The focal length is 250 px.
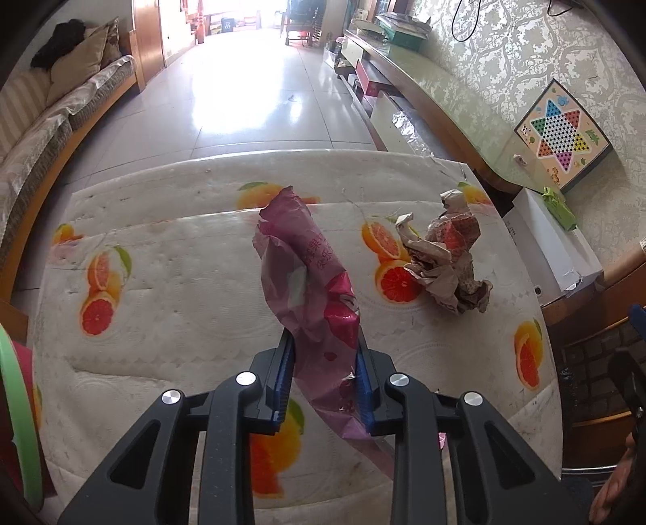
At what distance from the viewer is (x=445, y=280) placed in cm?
13.9

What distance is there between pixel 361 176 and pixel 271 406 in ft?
0.701

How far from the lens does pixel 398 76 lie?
636 mm

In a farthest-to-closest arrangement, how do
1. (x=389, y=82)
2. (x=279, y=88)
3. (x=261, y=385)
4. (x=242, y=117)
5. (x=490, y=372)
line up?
(x=279, y=88)
(x=242, y=117)
(x=389, y=82)
(x=490, y=372)
(x=261, y=385)

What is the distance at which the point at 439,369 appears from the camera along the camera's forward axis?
15.3 centimetres

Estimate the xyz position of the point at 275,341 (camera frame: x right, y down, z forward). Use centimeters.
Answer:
(-3.0, 4.3, 14.8)

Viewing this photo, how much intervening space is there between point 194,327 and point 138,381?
5.8cm

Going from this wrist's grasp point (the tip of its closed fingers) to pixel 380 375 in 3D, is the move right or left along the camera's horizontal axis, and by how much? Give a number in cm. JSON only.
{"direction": "right", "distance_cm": 2.0}

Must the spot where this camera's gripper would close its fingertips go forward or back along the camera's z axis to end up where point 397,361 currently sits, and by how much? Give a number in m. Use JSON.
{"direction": "forward", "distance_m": 0.022}

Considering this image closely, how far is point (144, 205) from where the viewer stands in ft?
0.584

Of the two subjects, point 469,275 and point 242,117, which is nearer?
point 469,275

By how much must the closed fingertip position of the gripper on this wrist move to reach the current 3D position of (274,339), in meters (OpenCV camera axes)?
(-0.030, 0.007, 0.018)

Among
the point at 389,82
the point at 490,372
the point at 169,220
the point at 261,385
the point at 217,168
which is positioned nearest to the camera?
the point at 261,385

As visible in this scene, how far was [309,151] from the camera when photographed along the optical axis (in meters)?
0.233

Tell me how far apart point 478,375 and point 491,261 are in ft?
0.370

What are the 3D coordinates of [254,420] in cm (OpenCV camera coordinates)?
(-2.1, 4.5, 6.3)

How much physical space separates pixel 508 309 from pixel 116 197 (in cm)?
39.9

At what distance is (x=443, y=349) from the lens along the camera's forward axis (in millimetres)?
160

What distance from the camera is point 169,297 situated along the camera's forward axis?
0.487 ft

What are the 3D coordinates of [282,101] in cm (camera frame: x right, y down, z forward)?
(-21.8, -90.1, 108.0)

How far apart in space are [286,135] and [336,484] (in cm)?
109.6

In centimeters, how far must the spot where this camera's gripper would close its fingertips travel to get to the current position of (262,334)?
4.2

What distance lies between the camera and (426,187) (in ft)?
0.774

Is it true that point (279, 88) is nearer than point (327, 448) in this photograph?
No

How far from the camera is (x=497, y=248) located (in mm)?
214

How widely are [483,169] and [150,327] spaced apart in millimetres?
578

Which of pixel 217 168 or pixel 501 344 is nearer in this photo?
pixel 501 344
